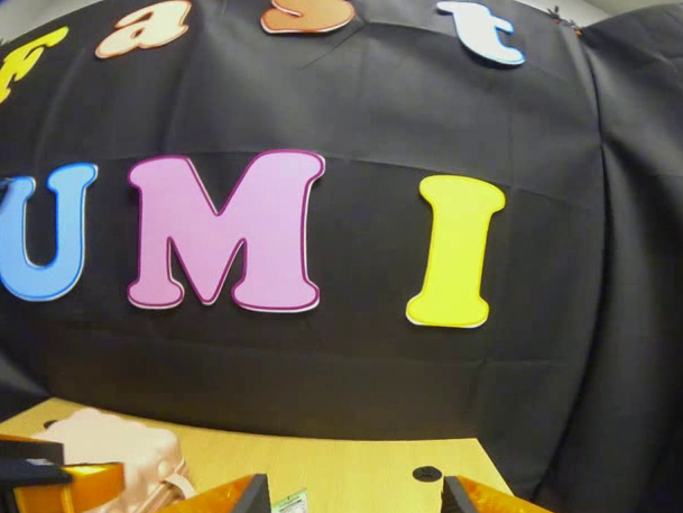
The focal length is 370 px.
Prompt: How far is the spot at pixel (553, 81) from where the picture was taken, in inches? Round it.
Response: around 25 in

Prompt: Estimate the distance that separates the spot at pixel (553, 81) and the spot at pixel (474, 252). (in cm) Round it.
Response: around 55 cm

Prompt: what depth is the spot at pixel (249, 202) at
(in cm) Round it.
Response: around 58 cm

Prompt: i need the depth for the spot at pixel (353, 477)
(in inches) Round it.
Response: around 20 in

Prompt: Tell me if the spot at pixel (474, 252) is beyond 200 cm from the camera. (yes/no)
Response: no

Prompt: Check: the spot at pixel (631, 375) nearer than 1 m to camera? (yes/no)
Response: yes

